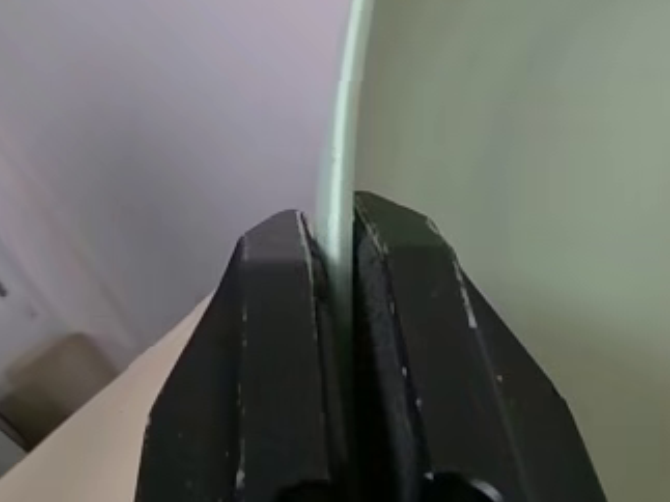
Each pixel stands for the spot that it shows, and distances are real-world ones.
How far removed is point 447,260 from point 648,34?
89mm

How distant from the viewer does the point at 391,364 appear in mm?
71

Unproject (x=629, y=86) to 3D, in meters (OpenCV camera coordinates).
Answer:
(0.049, -0.028, 0.140)

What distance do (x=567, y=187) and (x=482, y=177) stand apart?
17 millimetres

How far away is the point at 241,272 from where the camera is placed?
0.075 m

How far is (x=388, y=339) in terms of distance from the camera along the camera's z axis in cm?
7.2

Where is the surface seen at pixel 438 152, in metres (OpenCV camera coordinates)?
(0.014, -0.014, 0.117)

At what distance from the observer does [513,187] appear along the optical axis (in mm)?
125

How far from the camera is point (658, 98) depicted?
0.143 meters

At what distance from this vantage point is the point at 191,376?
0.068m

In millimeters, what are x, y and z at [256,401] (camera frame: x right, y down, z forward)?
(-6, 12, 64)

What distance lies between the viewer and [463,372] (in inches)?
2.69

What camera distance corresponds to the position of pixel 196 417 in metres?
0.065

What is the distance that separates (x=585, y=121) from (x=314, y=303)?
0.261 feet

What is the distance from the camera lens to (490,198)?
0.122 metres
